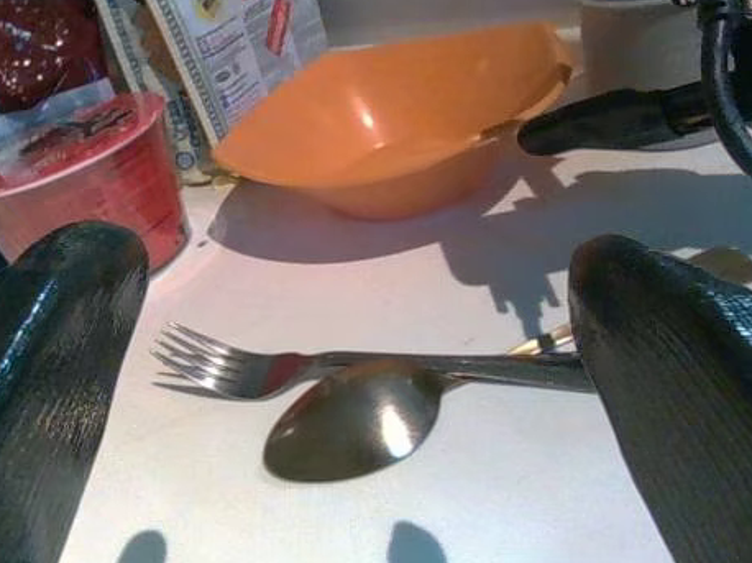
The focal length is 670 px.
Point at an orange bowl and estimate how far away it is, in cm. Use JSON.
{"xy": [383, 132], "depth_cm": 42.1}
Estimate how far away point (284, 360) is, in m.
0.269
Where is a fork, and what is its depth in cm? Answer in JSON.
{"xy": [225, 370], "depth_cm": 27.4}
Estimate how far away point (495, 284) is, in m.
0.278
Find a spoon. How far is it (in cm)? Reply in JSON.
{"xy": [368, 414], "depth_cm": 23.2}
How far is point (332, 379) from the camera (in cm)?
24.9
